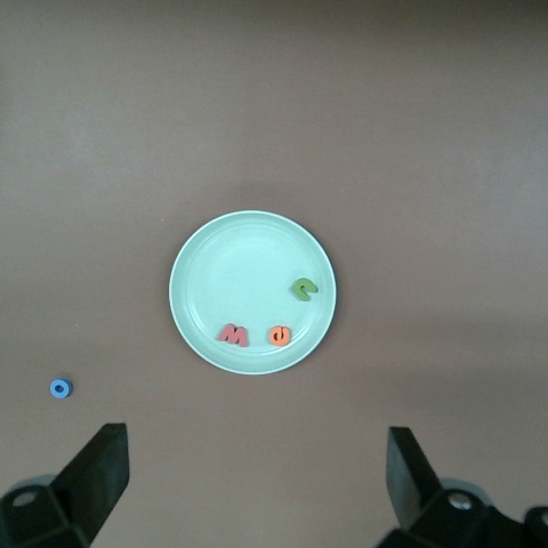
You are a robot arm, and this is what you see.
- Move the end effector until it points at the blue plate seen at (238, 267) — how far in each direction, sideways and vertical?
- Left 4.9 cm, up 2.5 cm.
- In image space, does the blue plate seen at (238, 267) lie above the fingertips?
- Yes.
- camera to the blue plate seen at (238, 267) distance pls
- Around 54.0 cm.
